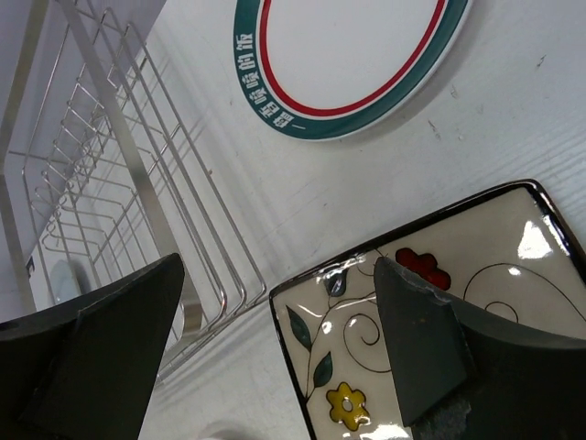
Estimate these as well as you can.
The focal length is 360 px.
Relative to the dish rack at pixel (123, 194), the square floral plate at pixel (499, 247) in camera depth is closer.
Sideways direction for the dish rack at pixel (123, 194) to reach alignment with the gripper, in image terms: right.
With the square floral plate at pixel (499, 247) as the reference, the dish rack at pixel (123, 194) lies to the left in the picture.
